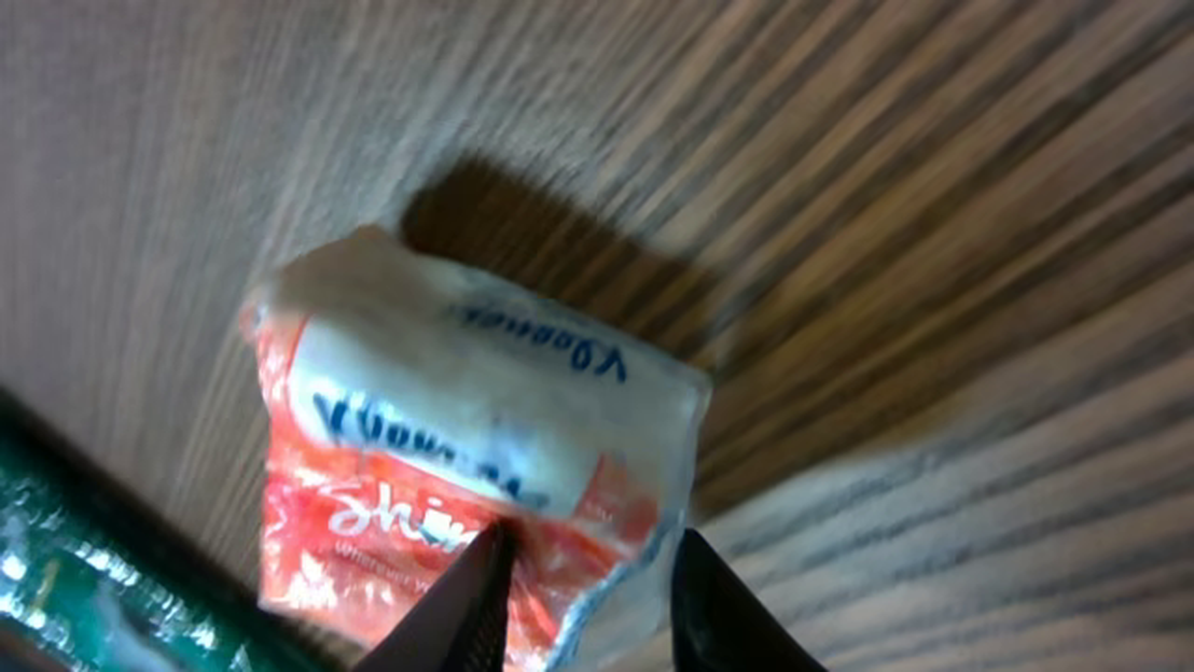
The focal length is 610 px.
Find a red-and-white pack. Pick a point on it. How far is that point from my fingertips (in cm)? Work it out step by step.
Where the fingertips would meet: pixel (590, 556), depth ≈ 9.5 cm
Red-and-white pack: pixel (471, 409), depth ≈ 7.8 cm
Ahead = object depth - fingertip depth = 7.8 - 9.5 = -1.7 cm
Right of the fingertips ≈ -1.5 cm
Down from the fingertips ≈ -2.5 cm
Straight-line distance = √(ahead² + right² + down²) = √((-1.7)² + (-1.5)² + (-2.5)²) = 3.4 cm
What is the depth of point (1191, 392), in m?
0.065
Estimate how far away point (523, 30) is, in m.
0.071
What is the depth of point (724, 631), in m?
0.066
